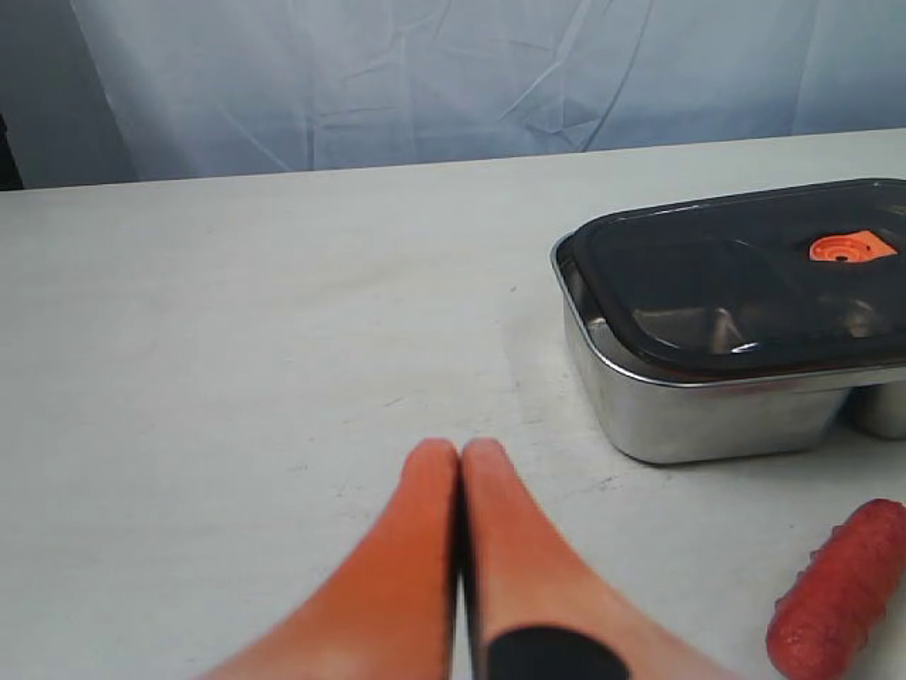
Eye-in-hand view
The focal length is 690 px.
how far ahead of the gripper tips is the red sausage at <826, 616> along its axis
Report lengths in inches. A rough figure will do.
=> 4 inches
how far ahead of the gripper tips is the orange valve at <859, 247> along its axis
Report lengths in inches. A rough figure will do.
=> 9 inches
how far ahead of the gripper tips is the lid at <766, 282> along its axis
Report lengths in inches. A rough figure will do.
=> 9 inches
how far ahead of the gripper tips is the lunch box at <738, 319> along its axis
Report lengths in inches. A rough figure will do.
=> 8 inches
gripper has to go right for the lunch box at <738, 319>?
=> yes
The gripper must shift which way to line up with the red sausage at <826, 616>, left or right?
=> right
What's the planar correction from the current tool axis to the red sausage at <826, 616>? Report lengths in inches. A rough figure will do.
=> right by 5 inches; down by 5 inches
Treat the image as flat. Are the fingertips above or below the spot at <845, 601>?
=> above
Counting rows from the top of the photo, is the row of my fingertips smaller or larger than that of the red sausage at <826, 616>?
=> smaller
